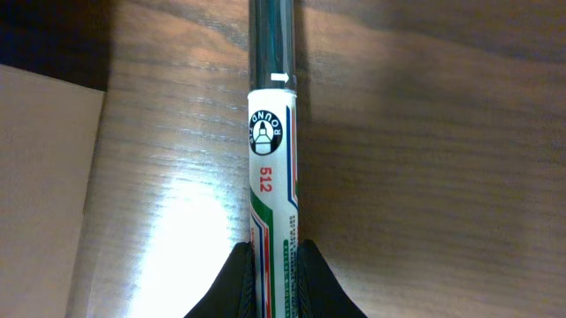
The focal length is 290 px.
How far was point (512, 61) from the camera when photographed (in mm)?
95

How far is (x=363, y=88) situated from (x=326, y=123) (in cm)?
1.7

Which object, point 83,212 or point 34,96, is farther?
point 83,212

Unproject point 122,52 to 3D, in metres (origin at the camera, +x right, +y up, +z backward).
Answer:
(-0.057, 0.038, -0.102)

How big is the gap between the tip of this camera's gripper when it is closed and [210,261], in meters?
0.03

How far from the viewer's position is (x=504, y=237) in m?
0.10

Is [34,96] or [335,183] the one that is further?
[335,183]

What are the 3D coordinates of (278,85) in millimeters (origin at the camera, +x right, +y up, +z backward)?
(-1, 21, -81)

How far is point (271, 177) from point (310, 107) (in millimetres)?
33

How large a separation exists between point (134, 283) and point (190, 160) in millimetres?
53

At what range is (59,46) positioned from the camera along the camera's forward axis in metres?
0.10

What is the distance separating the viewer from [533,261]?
0.329 feet

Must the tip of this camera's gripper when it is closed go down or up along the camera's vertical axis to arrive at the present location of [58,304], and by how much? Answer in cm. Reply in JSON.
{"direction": "down", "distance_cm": 2.0}

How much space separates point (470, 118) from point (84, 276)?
0.15m

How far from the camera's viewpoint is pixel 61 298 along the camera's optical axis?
0.11 metres

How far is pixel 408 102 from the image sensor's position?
0.322 ft

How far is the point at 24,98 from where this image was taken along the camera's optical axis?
2.82 inches

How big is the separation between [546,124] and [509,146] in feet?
0.04

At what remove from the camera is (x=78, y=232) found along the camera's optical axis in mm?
107

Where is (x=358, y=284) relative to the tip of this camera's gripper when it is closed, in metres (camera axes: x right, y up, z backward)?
(0.029, -0.011, -0.009)

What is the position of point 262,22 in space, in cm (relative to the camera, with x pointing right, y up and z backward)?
(-0.5, 3.9, -8.3)

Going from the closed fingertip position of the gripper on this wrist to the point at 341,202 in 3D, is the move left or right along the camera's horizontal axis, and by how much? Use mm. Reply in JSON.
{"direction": "right", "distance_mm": 22}

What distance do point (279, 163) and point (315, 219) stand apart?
3.2 centimetres

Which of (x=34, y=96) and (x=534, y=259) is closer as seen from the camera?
(x=34, y=96)

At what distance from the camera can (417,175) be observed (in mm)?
100
